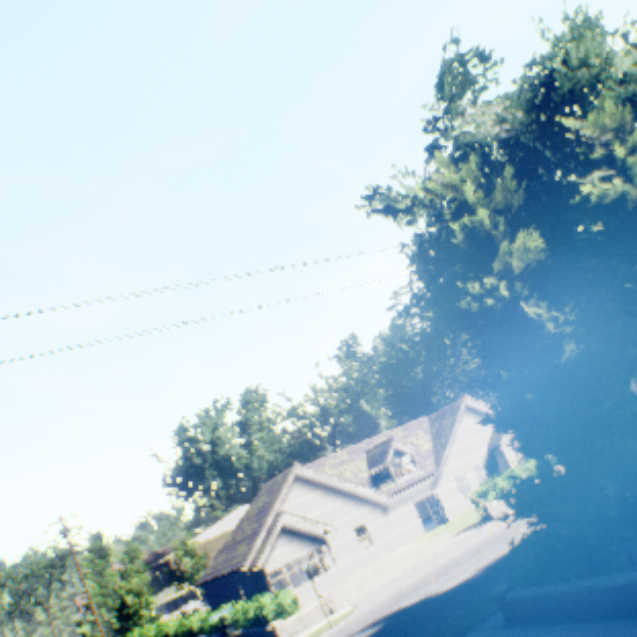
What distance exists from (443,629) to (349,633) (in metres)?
7.21

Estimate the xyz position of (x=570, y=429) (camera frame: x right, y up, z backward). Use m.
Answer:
(5.74, -2.54, -13.99)

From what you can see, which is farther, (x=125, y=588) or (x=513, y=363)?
(x=125, y=588)

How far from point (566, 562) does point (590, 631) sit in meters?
1.69

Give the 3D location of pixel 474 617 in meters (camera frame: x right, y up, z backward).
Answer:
(4.27, -8.20, -16.98)

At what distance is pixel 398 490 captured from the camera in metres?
44.0

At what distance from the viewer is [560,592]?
1323 cm

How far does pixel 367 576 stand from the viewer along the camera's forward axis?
119 ft

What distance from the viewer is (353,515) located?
42.3 metres

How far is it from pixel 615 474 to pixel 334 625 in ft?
55.8

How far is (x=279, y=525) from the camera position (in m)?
38.6

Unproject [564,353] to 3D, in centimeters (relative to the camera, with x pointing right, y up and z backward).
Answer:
(515, -75, -1295)

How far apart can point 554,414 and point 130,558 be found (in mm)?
63228

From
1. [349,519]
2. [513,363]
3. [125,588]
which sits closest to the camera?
[513,363]

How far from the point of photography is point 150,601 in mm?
66882

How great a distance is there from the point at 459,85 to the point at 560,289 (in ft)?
22.6

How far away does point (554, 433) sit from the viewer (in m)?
13.1

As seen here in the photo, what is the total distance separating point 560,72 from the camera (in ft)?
55.2

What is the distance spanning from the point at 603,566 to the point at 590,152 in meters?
8.40

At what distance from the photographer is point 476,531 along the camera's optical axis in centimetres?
3298

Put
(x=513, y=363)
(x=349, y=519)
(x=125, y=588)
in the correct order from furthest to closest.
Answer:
(x=125, y=588), (x=349, y=519), (x=513, y=363)

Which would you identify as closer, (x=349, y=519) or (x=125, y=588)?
(x=349, y=519)
